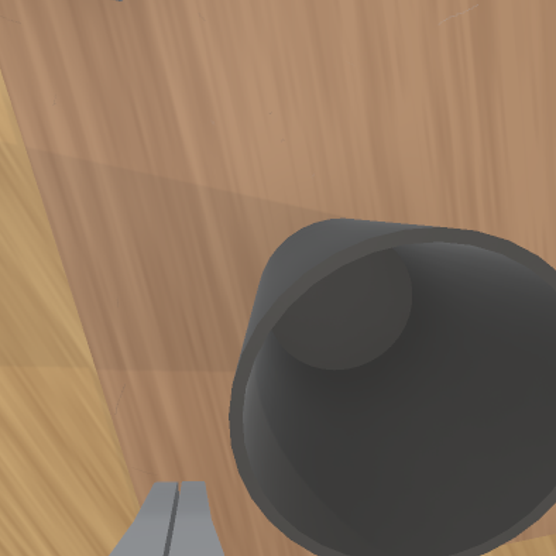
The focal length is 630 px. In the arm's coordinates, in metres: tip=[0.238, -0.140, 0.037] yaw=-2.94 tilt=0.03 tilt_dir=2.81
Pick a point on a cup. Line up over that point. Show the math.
Cup: at (412, 393)
Going straight down, the gripper lands at: (198, 292)
Gap right in the image ≈ 0.069 m
Gap up in the image ≈ -0.027 m
Image right, in the arm's axes = (cos(yaw), sin(yaw)) = (cos(-2.94), sin(-2.94)) = (-0.980, -0.200)
Image up, in the arm's axes = (-sin(yaw), cos(yaw)) = (0.200, -0.980)
Move = gap right × image right + gap up × image up = 0.069 × (-0.980, -0.200) + (-0.027) × (0.200, -0.980) = (-0.073, 0.013) m
Target = tip + move = (0.238, -0.140) + (-0.073, 0.013) = (0.165, -0.127) m
Distance to move = √((-0.073)² + 0.013²) = 0.074 m
Lined up before moving (within 0.02 m)? 0.074 ≥ 0.02, so no
